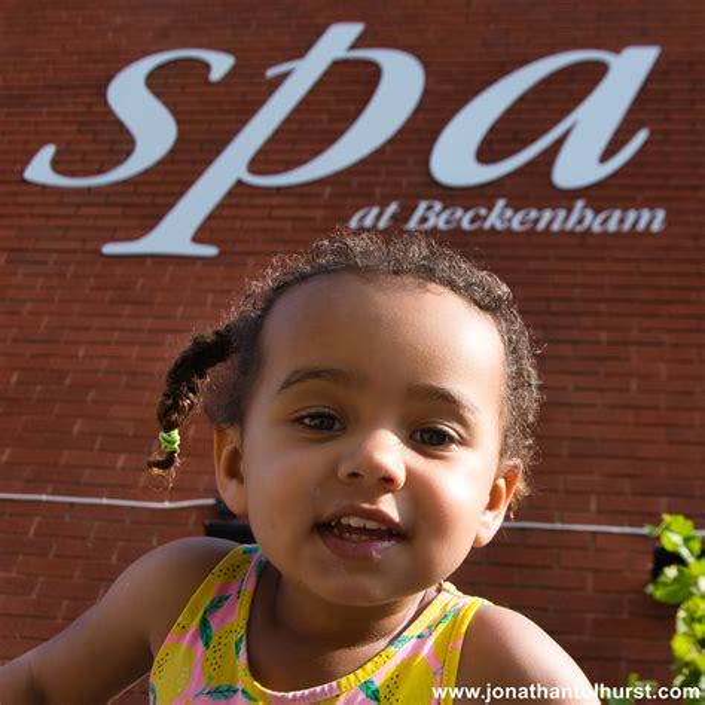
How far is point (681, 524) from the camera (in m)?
2.36
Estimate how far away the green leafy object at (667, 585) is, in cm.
225.8
